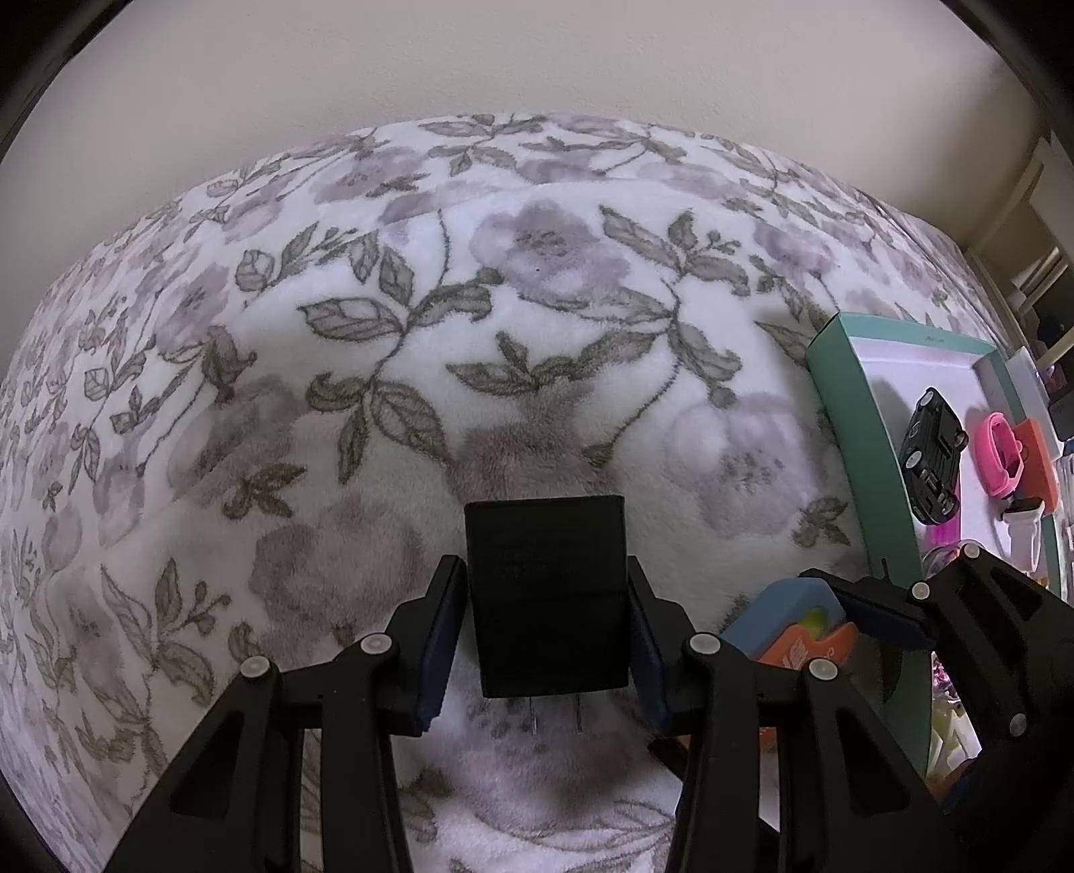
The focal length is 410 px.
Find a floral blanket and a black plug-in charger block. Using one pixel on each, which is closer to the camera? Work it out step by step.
Floral blanket: at (255, 410), depth: about 14.3 cm
Black plug-in charger block: at (550, 602), depth: about 9.8 cm
Compare the depths: 9.8 < 14.3
Answer: black plug-in charger block
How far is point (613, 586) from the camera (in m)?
0.100
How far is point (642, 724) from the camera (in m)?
0.109
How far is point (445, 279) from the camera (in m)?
0.168
